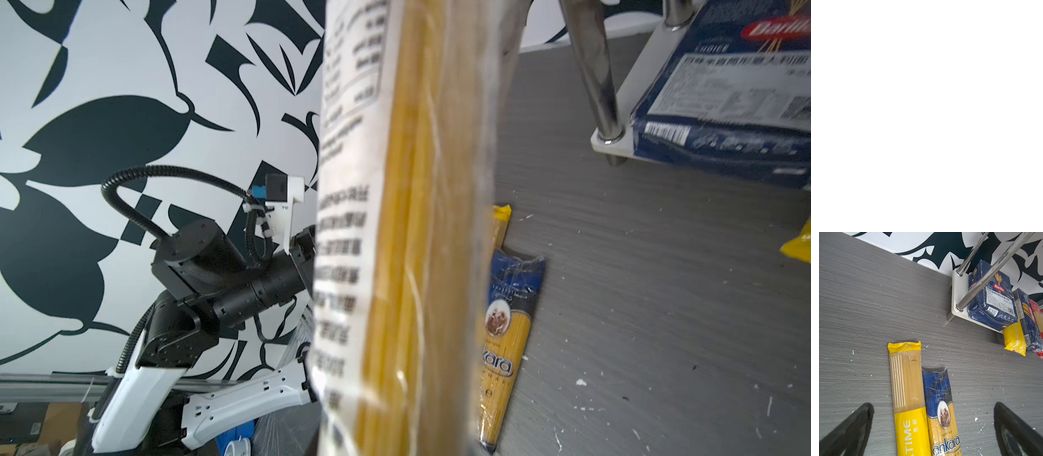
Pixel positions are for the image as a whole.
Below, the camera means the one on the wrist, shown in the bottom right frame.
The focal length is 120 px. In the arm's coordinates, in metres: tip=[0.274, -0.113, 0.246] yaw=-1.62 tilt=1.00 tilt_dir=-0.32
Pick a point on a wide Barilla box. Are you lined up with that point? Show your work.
Wide Barilla box: pixel (994, 303)
Spot straight below the gripper: (890, 409)
Offset right in the picture: about 0.248 m
Offset up in the picture: about 0.263 m
Picture right, in the arm's axes = (cos(yaw), sin(yaw)) = (cos(-1.62), sin(-1.62)) = (-0.049, -0.999)
Picture up, in the arm's axes = (-sin(yaw), cos(yaw)) = (0.999, -0.049)
Move = offset right * picture right + offset up * picture up = 0.248 * (-0.049, -0.999) + 0.263 * (0.999, -0.049) = (0.251, -0.261) m
Target = tip + move = (0.274, -0.113) + (0.251, -0.261) = (0.525, -0.374) m
Distance to move = sqrt(0.251^2 + (-0.261)^2) = 0.362 m
Lined up (within 0.02 m)? 0.362 >= 0.02, so no
